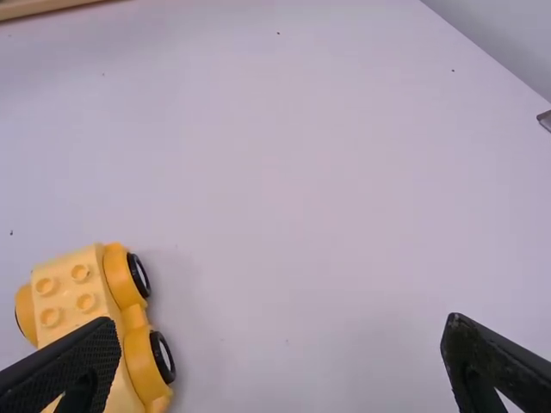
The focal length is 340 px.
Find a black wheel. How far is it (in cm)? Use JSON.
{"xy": [159, 348], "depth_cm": 16.3}
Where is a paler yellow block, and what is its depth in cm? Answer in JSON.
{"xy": [100, 280], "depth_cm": 16.3}
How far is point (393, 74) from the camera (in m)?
0.314
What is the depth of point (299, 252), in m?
0.218
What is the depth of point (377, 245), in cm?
22.3
